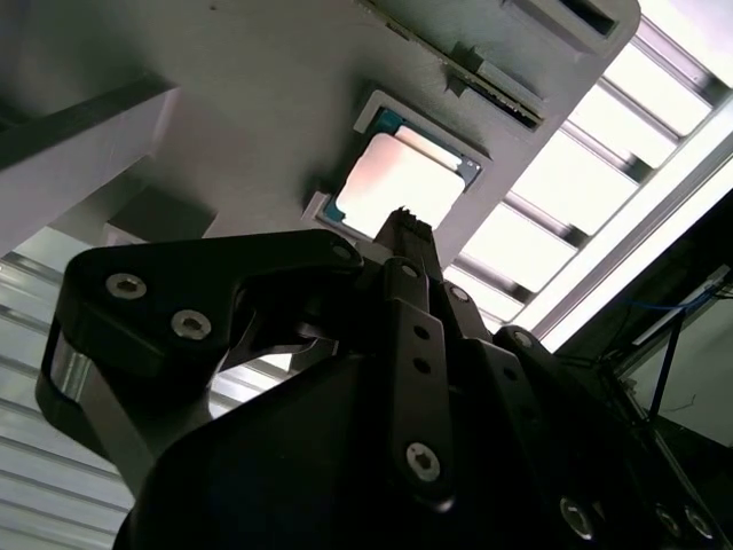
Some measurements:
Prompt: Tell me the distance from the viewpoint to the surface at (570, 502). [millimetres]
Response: 68 millimetres from the camera.

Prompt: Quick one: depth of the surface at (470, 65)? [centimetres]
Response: 16.3 centimetres, roughly.

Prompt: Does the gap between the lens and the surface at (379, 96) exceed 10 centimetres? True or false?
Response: true

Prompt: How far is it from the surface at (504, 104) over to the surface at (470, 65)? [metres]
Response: About 0.019 metres apart.

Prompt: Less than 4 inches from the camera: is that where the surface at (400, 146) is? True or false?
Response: false

